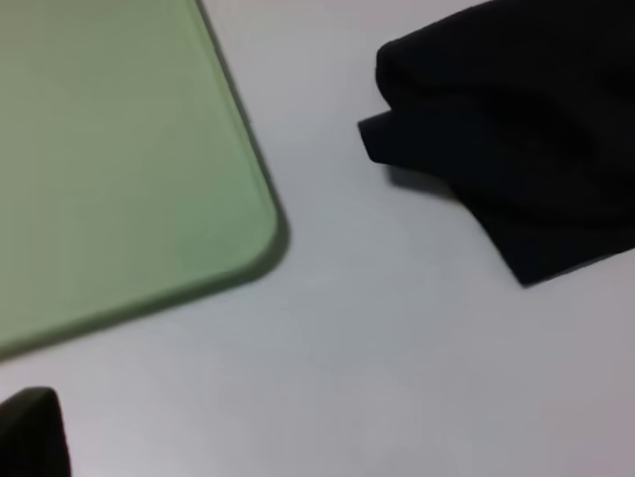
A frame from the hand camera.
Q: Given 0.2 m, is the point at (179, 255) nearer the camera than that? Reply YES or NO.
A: NO
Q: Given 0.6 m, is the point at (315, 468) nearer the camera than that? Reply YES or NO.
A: YES
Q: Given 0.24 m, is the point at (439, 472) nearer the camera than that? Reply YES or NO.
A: NO
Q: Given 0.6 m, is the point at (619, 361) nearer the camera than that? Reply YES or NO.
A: YES
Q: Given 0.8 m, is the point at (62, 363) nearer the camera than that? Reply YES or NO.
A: YES
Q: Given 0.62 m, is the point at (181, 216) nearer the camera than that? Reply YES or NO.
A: YES
